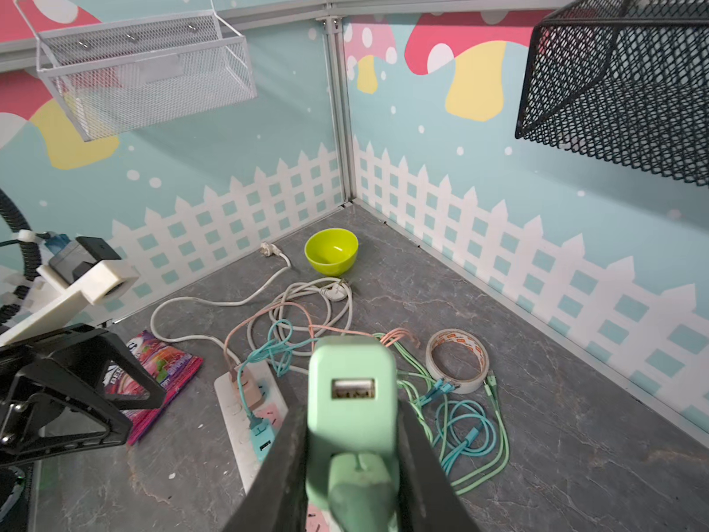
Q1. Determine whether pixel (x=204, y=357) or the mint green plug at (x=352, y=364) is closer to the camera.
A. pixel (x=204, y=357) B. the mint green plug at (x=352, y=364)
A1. B. the mint green plug at (x=352, y=364)

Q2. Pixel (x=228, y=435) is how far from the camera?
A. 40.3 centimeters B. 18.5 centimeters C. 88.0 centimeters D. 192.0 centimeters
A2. A. 40.3 centimeters

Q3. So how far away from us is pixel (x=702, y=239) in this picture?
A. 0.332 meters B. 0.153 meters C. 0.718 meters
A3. A. 0.332 meters

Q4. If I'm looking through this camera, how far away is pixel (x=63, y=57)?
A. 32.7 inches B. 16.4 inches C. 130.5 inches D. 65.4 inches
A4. B. 16.4 inches

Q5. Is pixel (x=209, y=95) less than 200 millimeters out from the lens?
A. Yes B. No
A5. B. No

